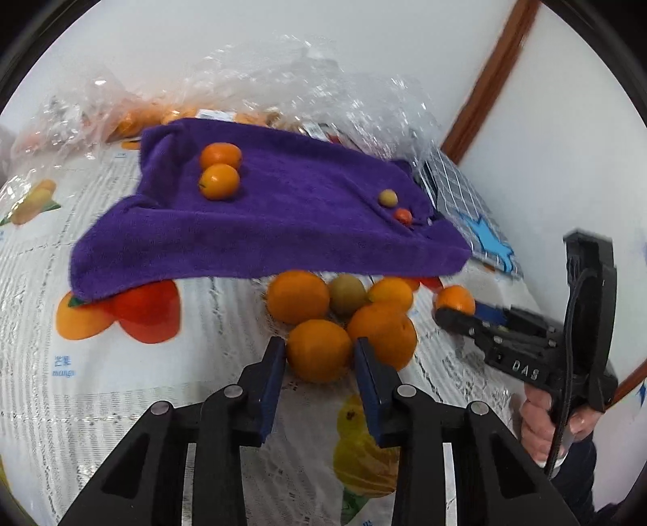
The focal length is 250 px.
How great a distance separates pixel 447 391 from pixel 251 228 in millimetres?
176

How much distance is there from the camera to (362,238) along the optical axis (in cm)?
17.5

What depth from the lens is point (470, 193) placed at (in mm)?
459

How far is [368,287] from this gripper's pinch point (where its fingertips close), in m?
0.082

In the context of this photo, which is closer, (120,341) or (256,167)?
(120,341)

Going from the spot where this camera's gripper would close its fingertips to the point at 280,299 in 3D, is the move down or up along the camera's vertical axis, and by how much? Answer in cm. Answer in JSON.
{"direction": "up", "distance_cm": 2.5}

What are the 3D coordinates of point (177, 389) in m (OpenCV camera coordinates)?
(-0.067, 0.051, 0.095)

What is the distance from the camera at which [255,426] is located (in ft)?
0.218

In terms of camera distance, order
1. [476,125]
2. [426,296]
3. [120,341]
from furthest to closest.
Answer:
[476,125], [426,296], [120,341]

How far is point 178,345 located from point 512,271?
1.630 feet

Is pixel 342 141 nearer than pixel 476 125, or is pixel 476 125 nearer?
pixel 342 141

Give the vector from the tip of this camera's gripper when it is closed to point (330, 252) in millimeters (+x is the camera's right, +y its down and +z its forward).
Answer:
(8, -54, 42)

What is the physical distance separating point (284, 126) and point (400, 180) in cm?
19.5

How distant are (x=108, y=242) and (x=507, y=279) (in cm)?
52.5

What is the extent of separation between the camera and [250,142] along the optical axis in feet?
0.874

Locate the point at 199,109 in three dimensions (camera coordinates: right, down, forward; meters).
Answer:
(-0.172, -0.245, 0.264)

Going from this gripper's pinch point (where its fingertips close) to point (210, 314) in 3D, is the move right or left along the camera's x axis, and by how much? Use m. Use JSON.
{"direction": "left", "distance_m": 0.061}

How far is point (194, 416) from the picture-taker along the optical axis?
2.63 inches

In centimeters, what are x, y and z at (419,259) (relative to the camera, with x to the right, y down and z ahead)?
(9.1, -1.8, 21.4)

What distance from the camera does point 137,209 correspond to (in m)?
0.106

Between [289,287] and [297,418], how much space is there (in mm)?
69

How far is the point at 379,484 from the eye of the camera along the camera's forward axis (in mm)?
93

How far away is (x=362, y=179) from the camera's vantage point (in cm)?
33.8

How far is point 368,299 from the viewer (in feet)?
0.539

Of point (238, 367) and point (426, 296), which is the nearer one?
point (238, 367)

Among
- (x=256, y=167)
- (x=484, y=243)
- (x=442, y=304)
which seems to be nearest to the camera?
(x=442, y=304)

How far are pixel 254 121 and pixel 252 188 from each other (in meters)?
0.157
